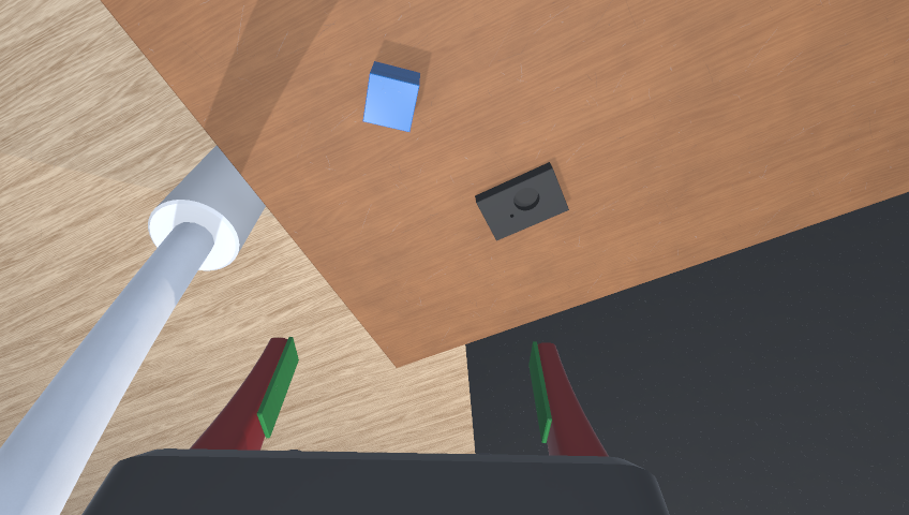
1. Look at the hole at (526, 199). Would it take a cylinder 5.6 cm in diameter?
no
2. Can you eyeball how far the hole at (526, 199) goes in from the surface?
approximately 0.9 cm
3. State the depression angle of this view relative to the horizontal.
approximately 54 deg
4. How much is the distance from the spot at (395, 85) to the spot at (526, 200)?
approximately 18.6 cm
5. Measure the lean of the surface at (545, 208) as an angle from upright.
approximately 90 deg
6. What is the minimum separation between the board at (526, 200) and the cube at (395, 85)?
approximately 10.7 cm
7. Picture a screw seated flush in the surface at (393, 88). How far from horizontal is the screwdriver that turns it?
approximately 90 deg
